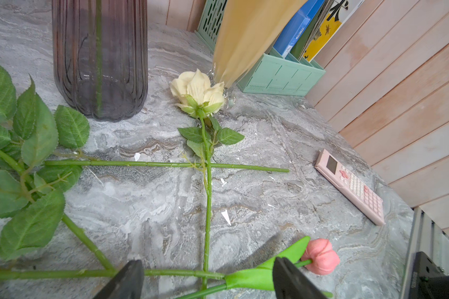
Q: If I'm looking through this camera, how far away is the thin green stem near (199, 294)?
A: 15.6 cm.
Q: The small pink tulip near (319, 252) closer than 10 cm to the fingertips?
A: Nope.
Q: How far should you strafe to line up with the thin green stem near (199, 294)?
A: Should be 0.8 cm left.
